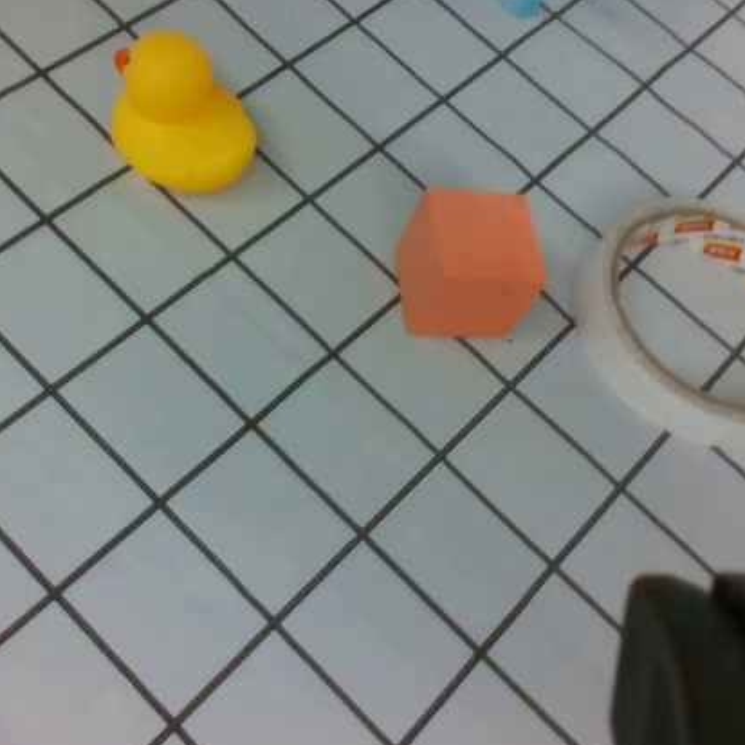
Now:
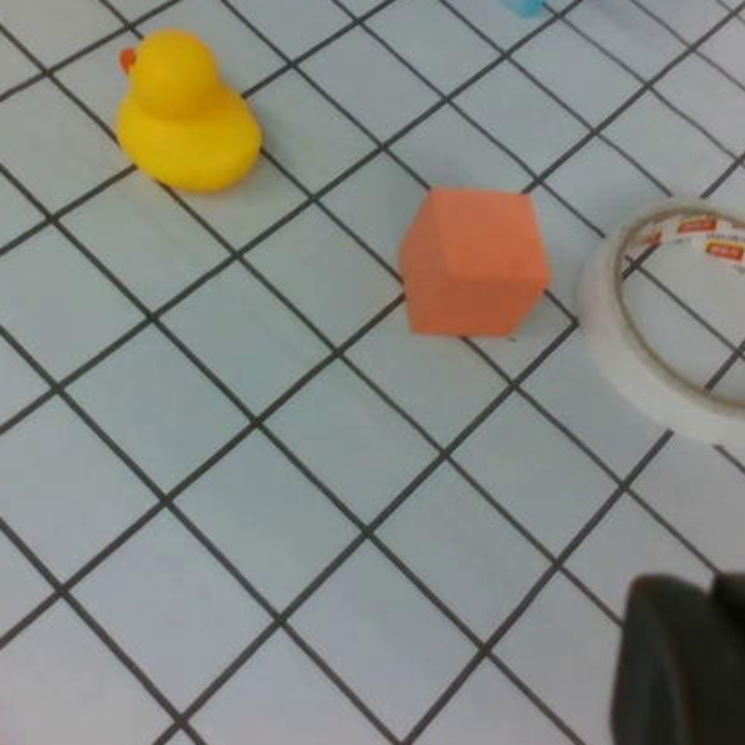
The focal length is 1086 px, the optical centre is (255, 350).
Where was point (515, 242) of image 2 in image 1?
[510, 243]
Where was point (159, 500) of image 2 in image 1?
[153, 502]
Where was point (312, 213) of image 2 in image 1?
[308, 214]
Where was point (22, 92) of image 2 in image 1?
[16, 93]
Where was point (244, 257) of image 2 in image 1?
[239, 257]
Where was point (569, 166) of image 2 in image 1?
[565, 167]
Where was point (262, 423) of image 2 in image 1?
[257, 424]
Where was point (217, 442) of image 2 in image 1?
[211, 444]
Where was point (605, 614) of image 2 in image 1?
[601, 617]
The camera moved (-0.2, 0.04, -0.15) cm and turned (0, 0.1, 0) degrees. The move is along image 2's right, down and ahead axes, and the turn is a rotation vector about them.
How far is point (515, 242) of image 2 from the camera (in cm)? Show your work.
Match in image 1: (510, 243)
Lens distortion: small
Without the rotation = (510, 243) rotated by (0, -0.1, 0) degrees = (508, 243)
Parallax in x = 508 − 515 = -7 px, too small to triangulate
Depth ≈ 35.8 cm
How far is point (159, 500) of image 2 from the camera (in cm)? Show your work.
Match in image 1: (153, 502)
Lens distortion: small
Without the rotation = (153, 502) rotated by (0, -0.1, 0) degrees = (151, 502)
Parallax in x = 151 − 159 = -8 px, too small to triangulate
Depth ≈ 32.7 cm
